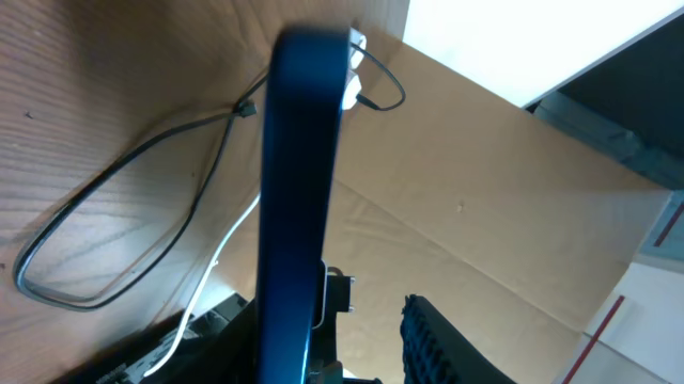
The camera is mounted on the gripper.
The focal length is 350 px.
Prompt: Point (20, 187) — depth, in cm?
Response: 18.8 cm.

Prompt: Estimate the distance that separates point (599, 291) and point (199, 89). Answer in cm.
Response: 100.0 cm.

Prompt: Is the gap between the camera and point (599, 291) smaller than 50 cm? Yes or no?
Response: No.

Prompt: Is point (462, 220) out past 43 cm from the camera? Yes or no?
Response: Yes.

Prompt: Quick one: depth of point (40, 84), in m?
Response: 0.165 m.

